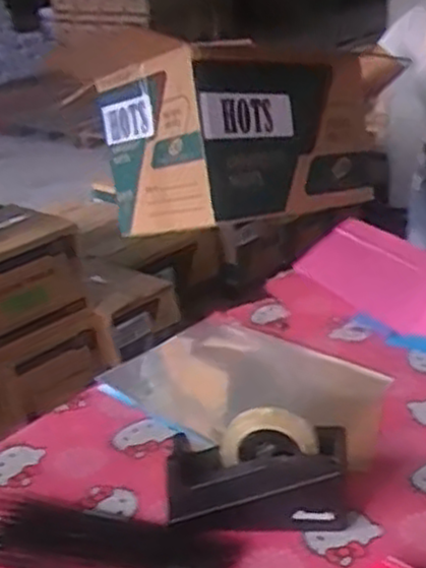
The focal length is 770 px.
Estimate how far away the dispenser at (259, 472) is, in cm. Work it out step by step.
Edge pixels: (166, 467), (346, 467)
True size ≈ 19.9 cm
Apparent size = 346 - 166 = 180 px
Depth = focal length × true size / apparent size = 770 × 19.9 / 180 = 85.1 cm
